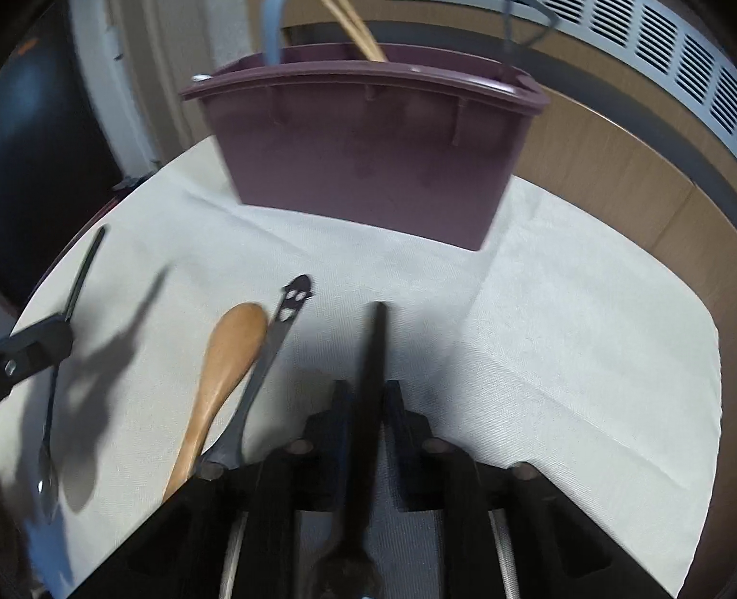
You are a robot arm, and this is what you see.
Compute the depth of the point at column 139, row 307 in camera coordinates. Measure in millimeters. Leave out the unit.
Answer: 149
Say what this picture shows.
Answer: A dark gripper is over a table with a pale covering, where several utensils lie in front of a purple bin.
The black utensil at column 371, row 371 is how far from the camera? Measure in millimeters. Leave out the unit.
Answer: 130
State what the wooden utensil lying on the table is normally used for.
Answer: Stirring, scooping or serving food
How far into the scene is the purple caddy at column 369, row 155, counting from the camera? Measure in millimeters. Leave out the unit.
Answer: 137
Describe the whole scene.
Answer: A table with a white covering holds a purple plastic bin with a few long items sticking out of it. In front of the bin are a wooden utensil, a dark utensil with a face-like pattern on its handle, and a dark utensil at the gripper's jaws, while another thin utensil is at the left by a second dark gripper-like part. Behind the table are a curved-looking wooden panel and a pale slotted vent, with a dark area at the upper left.
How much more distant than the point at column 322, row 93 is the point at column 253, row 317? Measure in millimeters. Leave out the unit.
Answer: 31
